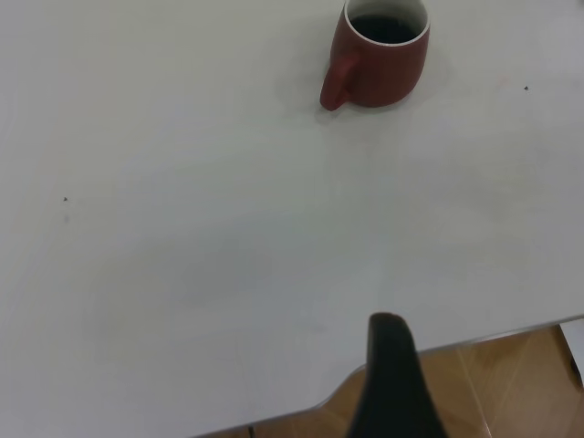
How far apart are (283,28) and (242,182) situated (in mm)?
197

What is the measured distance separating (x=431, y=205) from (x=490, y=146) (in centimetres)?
9.3

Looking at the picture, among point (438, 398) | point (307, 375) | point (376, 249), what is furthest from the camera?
point (438, 398)

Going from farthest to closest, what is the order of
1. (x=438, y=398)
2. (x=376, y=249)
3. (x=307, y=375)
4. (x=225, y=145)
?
1. (x=438, y=398)
2. (x=225, y=145)
3. (x=376, y=249)
4. (x=307, y=375)

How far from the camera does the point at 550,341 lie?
1.408m

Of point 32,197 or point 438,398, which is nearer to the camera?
point 32,197

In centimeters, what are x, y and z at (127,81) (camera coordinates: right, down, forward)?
(-17.9, -15.1, 58.9)

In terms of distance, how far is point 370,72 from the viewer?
521 millimetres

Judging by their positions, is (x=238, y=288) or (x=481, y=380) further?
(x=481, y=380)

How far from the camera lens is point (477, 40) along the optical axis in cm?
61.6

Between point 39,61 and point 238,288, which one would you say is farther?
point 39,61

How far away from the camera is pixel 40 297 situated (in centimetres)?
48.9

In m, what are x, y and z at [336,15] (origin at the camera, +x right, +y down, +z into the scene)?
(0.042, -0.236, 0.630)

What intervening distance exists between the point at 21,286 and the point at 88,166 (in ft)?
0.418

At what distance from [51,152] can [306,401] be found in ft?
1.119

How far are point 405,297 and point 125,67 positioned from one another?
1.229ft

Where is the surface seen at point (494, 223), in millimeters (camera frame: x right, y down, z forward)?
(182, -2, 523)

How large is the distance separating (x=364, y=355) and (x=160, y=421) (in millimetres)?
173

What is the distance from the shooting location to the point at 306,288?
49.5 centimetres

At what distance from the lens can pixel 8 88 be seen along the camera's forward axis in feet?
1.914

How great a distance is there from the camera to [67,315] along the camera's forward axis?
1.586 ft

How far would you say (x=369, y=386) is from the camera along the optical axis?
96mm

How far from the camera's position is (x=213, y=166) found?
547 millimetres
